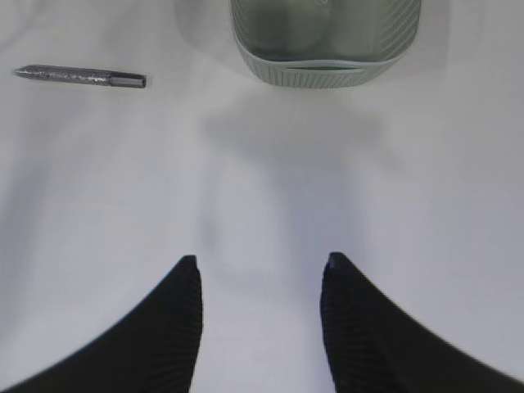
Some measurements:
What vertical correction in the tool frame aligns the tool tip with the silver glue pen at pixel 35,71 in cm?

up by 0.5 cm

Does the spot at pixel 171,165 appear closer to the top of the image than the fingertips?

yes

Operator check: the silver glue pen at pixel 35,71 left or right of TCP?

left

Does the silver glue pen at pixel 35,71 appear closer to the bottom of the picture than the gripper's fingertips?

no

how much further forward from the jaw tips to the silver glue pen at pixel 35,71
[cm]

approx. 31.8 cm

